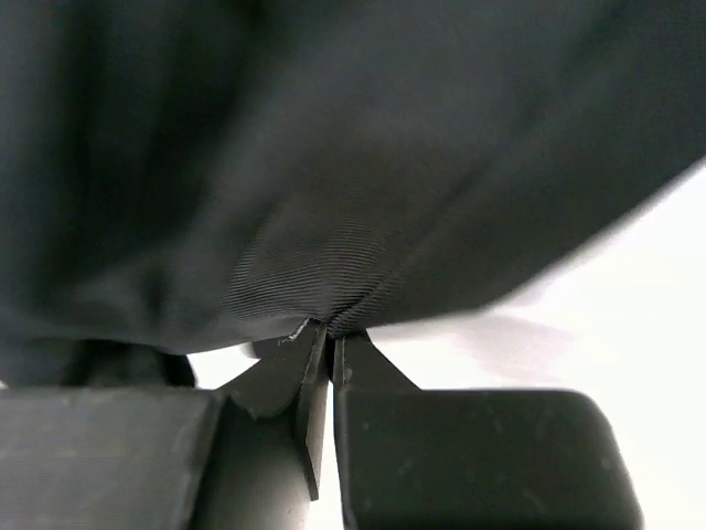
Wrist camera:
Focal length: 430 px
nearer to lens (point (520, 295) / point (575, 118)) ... point (575, 118)
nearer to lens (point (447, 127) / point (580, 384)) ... point (447, 127)
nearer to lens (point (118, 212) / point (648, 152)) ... point (648, 152)
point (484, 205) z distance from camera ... 14.6 cm
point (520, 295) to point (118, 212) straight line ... 16.6 cm
